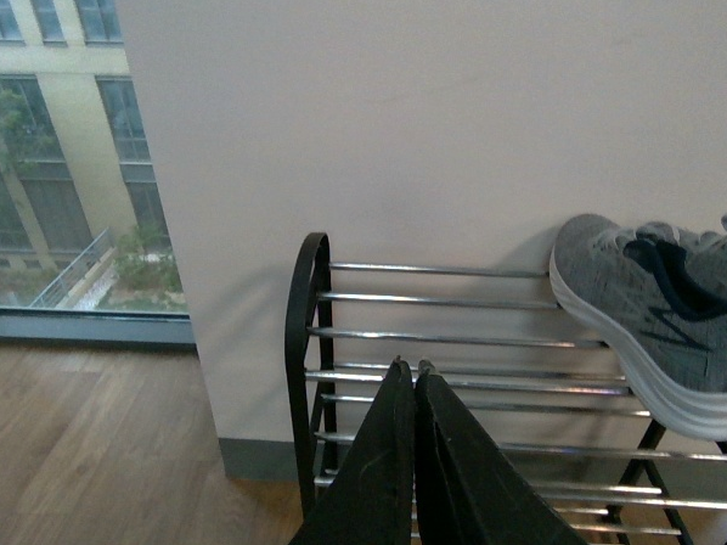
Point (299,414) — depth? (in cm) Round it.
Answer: around 42 centimetres
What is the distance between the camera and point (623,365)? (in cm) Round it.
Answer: around 38 centimetres
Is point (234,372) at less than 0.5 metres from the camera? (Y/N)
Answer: N
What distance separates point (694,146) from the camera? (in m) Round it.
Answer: around 0.46 metres
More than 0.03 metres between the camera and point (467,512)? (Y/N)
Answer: Y
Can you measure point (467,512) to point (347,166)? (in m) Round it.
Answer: around 0.46 metres
